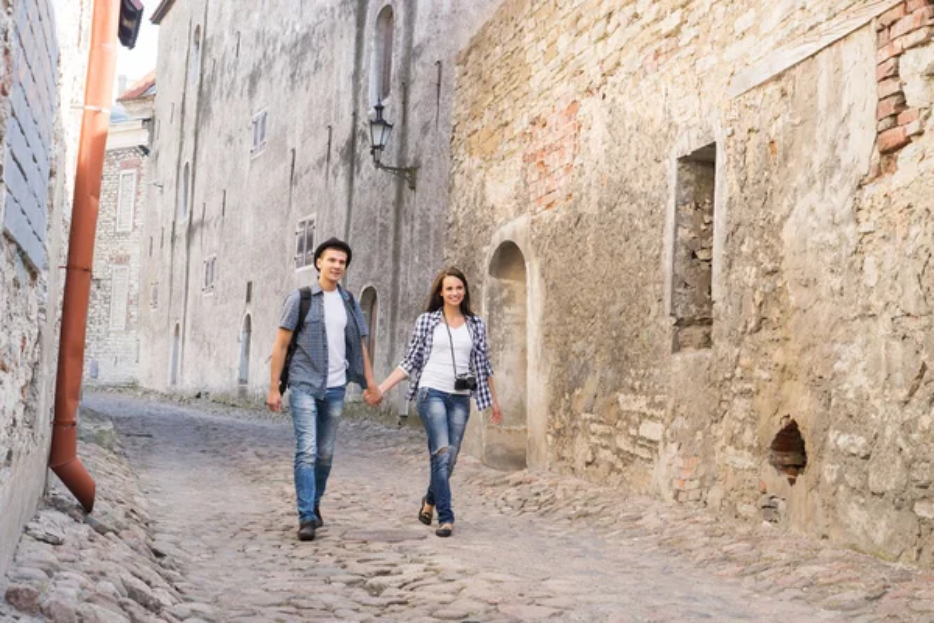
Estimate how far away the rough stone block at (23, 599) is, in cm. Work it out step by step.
Edges: (5, 600), (40, 600)
Real size ≈ 10.2 cm
Size in the image = 40 − 5 = 35 px
Focal length ≈ 1080 px
Distance from the camera = focal length × real size ÷ size in the image = 1080 × 10.2 ÷ 35 = 314.7 cm
